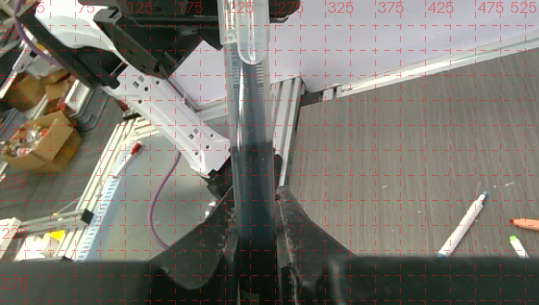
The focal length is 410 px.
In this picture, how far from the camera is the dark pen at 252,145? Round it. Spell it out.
Four inches
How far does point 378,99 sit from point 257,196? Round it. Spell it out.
Twenty-seven inches
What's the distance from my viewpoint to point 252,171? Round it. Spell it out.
Four inches
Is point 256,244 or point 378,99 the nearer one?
Point 256,244
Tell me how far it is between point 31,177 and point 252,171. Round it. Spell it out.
One hundred forty-two inches
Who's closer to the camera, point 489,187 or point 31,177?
Point 489,187
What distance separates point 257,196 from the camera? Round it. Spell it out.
Four inches
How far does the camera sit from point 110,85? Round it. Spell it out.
Twenty inches
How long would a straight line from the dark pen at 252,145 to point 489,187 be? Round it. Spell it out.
Twenty-two inches
